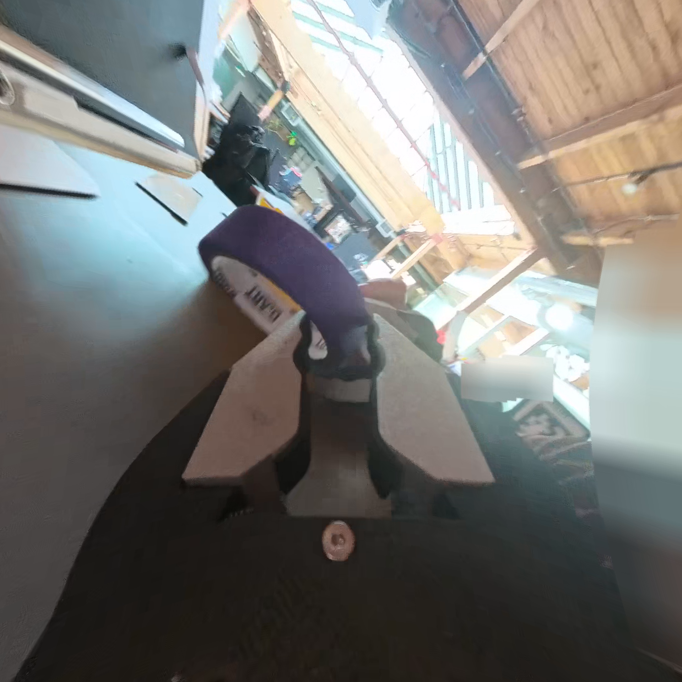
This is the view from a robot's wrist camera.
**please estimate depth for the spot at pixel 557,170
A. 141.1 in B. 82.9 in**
A. 141.1 in

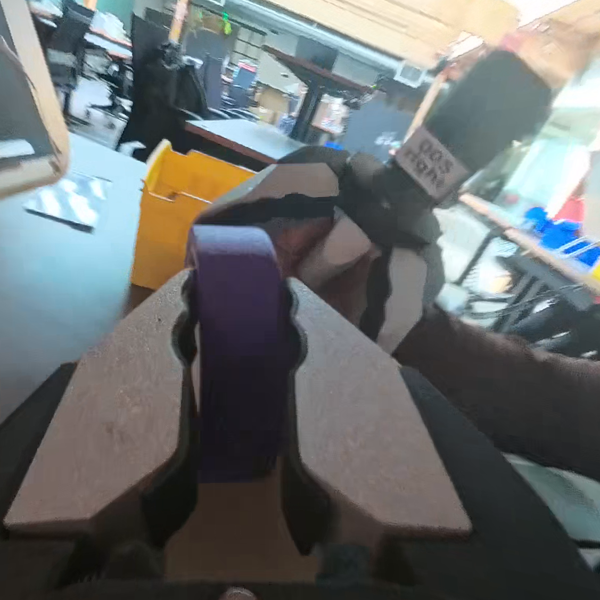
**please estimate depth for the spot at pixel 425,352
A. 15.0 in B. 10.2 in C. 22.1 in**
A. 15.0 in

